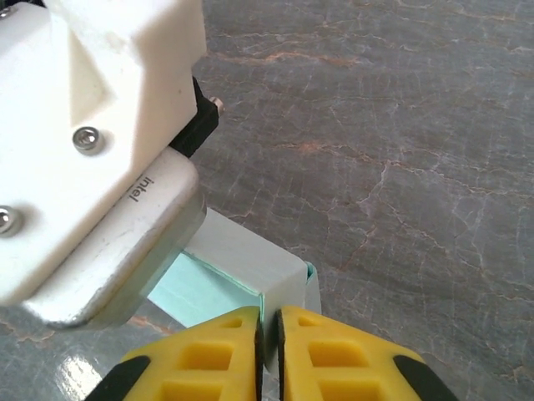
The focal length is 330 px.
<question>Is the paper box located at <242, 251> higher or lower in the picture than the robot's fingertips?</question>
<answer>Higher.</answer>
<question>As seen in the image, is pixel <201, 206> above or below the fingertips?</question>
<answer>Above.</answer>
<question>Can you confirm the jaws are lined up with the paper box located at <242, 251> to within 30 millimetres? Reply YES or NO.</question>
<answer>YES.</answer>
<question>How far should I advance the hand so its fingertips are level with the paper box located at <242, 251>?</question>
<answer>2.0 centimetres.</answer>
